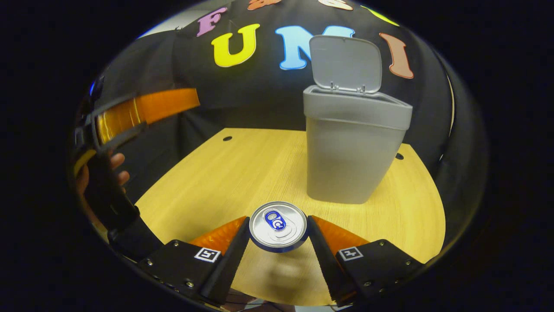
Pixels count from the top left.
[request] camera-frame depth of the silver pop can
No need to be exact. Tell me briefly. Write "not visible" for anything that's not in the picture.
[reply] Somewhere near 0.12 m.
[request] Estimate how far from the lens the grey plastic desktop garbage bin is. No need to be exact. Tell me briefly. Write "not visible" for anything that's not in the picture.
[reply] Around 0.23 m.
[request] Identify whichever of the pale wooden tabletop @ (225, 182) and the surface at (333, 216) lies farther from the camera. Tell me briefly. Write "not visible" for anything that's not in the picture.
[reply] That's the pale wooden tabletop @ (225, 182).
